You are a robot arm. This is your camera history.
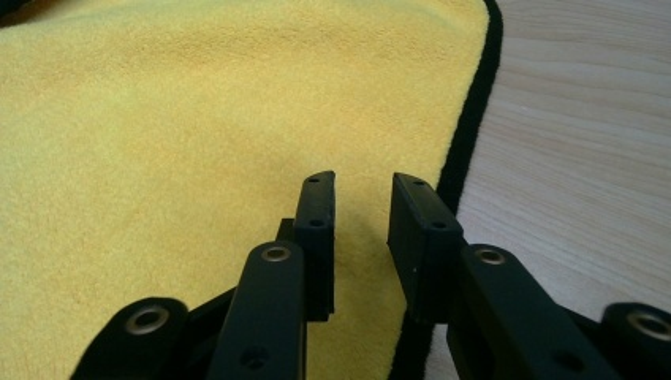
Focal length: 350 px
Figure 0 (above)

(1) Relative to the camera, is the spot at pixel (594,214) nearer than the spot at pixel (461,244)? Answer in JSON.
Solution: {"result": false}
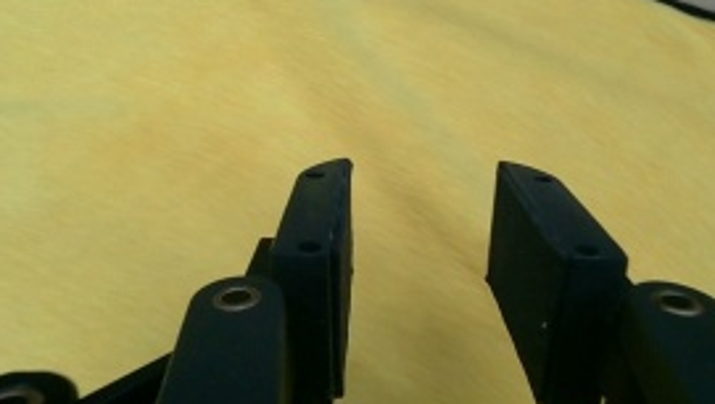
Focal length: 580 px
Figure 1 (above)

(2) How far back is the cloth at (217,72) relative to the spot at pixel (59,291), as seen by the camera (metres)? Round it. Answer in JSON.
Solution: {"result_m": 0.05}
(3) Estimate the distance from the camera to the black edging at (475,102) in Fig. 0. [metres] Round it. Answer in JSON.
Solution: {"result_m": 0.15}
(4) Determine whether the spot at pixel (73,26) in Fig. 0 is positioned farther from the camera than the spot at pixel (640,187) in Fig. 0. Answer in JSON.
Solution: {"result": true}
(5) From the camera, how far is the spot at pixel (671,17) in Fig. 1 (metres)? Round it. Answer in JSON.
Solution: {"result_m": 0.22}
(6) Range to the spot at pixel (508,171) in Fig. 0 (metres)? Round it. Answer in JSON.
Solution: {"result_m": 0.13}
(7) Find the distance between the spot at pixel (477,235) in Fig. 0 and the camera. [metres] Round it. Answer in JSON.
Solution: {"result_m": 0.12}
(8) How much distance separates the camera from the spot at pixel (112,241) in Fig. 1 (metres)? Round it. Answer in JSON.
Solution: {"result_m": 0.16}
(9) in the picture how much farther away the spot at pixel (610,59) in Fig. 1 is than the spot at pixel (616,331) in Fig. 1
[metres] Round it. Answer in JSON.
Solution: {"result_m": 0.13}
